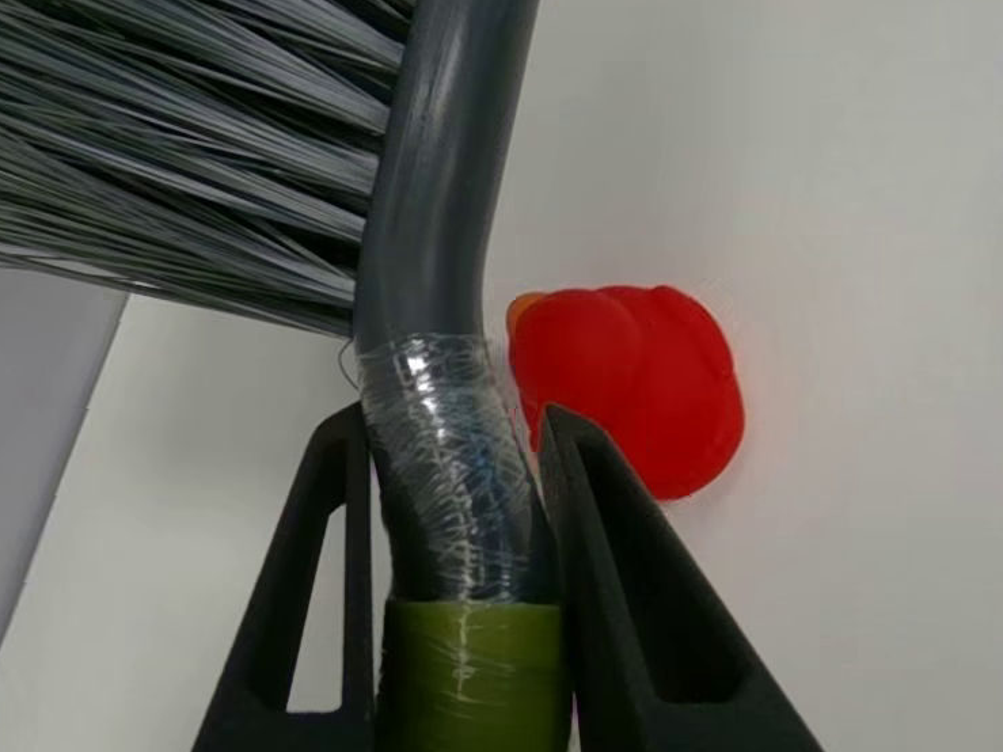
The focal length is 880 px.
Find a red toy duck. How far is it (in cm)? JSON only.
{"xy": [618, 349], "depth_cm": 17.4}
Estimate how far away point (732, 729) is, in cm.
7.2
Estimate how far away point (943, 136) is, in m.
0.184
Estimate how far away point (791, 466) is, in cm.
19.5
